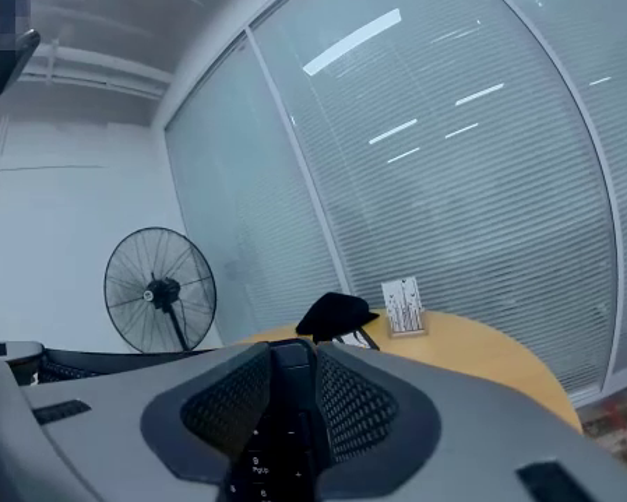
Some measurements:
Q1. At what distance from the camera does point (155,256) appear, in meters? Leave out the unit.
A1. 1.072

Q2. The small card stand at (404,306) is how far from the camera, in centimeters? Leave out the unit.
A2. 51.1

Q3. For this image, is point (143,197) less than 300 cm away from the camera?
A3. yes

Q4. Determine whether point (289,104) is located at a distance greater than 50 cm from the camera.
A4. yes

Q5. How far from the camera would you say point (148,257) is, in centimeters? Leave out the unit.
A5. 105.9

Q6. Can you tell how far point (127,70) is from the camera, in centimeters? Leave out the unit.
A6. 93.1

